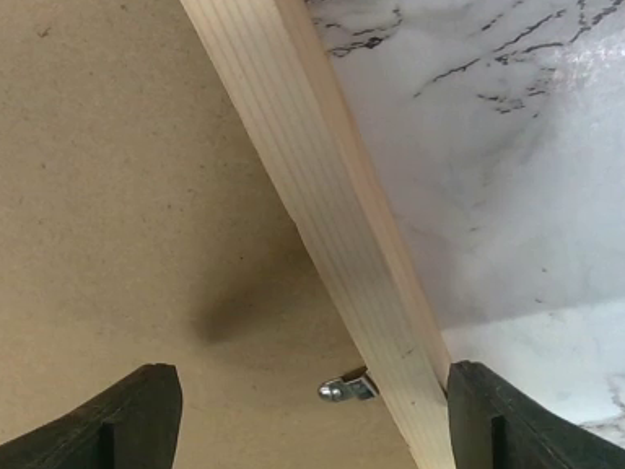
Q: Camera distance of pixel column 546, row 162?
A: It's roughly 13.5 cm from the lens.
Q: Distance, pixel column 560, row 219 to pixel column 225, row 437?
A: Around 11.4 cm, point to point.
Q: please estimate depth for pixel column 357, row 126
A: That's 13.8 cm.
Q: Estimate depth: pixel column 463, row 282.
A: It's 15.4 cm away.
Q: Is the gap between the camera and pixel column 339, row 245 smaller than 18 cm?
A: yes
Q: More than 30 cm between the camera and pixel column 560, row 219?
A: no
